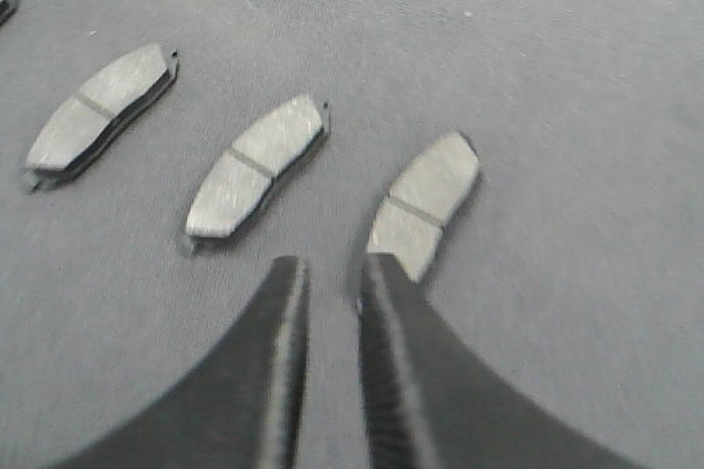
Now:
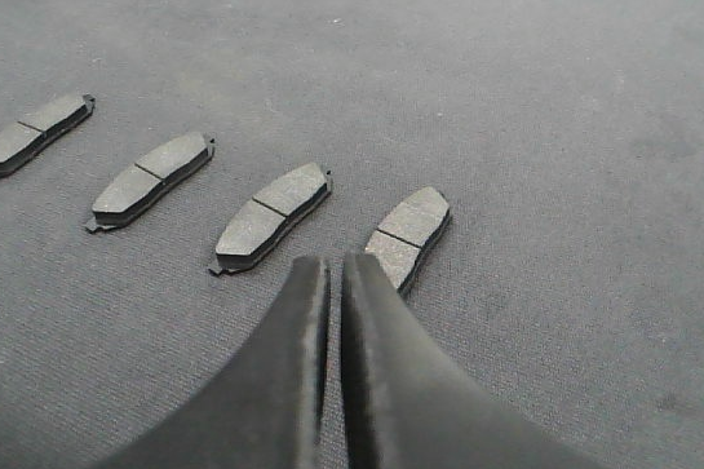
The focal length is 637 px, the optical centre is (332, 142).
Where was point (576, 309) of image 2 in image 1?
[632, 306]
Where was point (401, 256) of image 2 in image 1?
[417, 234]
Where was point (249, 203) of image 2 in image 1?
[226, 156]
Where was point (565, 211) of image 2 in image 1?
[623, 163]
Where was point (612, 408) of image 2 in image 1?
[669, 443]
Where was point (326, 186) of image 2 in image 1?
[322, 130]
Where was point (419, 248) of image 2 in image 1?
[441, 223]
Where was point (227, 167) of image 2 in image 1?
[196, 93]
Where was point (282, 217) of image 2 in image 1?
[268, 180]
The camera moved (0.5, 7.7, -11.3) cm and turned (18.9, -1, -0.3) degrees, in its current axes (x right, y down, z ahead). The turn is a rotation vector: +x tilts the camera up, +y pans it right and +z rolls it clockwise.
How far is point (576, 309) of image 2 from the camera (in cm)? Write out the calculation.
In image 1: (632, 306)
Lens distortion: small
Corrected for the turn = (632, 306) rotated by (-18.9, 1, 0.3) degrees = (694, 566)
Disparity in y = 566 - 309 = 257 px
Pixels from centre = 566 - 142 = 424 px
Depth = (focal length * move down - pixels from centre * move ahead) / disparity = (637 * 7.7 - 424 * (-11.3)) / 257 = (4904.9 - (-4791.2)) / 257 = 9696.1 / 257 = 37.7 cm
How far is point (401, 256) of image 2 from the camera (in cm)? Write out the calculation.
In image 1: (417, 234)
Lens distortion: small
Corrected for the turn = (417, 234) rotated by (-18.9, 1, 0.3) degrees = (438, 469)
Disparity in y = 469 - 256 = 213 px
Pixels from centre = 469 - 142 = 327 px
Depth = (focal length * move down - pixels from centre * move ahead) / disparity = (637 * 7.7 - 327 * (-11.3)) / 213 = (4904.9 - (-3695.1)) / 213 = 8600 / 213 = 40.4 cm
